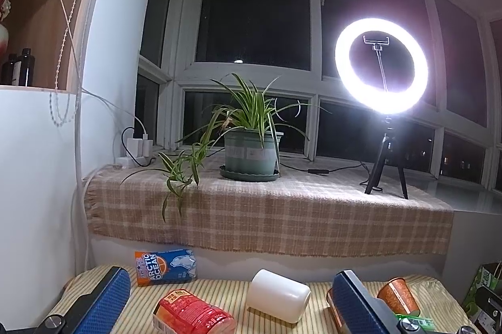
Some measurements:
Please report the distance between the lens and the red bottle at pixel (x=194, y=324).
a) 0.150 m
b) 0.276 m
b
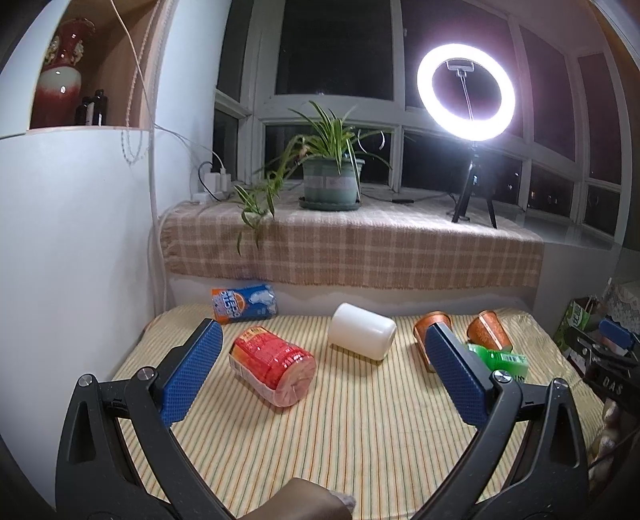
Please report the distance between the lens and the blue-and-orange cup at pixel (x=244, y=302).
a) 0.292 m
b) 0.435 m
b
